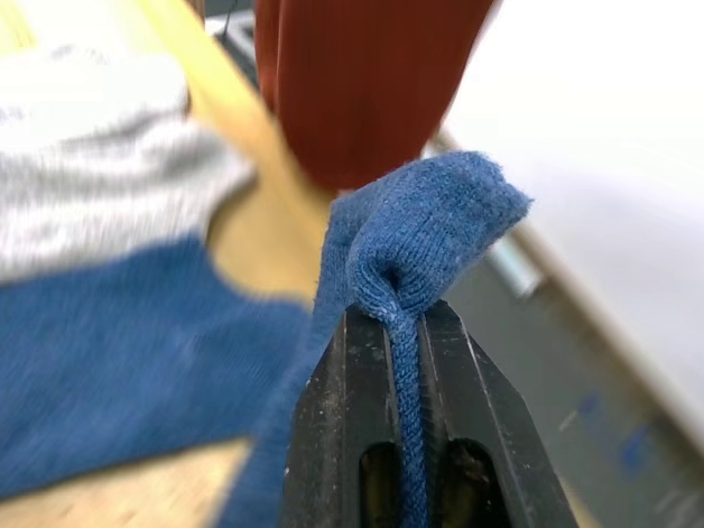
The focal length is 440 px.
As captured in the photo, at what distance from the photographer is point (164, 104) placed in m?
0.26

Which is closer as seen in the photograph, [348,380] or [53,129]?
[348,380]

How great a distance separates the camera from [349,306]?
0.268 ft

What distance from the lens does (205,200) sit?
0.22m

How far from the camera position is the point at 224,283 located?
7.83 inches

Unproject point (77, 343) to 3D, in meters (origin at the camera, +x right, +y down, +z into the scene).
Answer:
(-0.105, 0.030, 0.167)

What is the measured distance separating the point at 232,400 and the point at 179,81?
201 mm

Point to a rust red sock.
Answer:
(360, 71)

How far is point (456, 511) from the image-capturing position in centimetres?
6.1

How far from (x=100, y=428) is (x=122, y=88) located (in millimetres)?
197

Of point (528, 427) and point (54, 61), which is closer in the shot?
point (528, 427)

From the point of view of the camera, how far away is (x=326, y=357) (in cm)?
7.1

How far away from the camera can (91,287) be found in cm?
18.2

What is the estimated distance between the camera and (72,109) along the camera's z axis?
0.24 metres

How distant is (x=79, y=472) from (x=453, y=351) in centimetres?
15.1

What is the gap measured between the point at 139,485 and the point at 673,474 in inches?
45.60

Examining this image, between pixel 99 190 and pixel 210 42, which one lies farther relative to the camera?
pixel 210 42

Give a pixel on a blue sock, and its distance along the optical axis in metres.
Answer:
(411,262), 0.080 metres

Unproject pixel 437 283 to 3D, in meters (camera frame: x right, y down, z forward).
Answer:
(0.016, 0.004, 0.081)
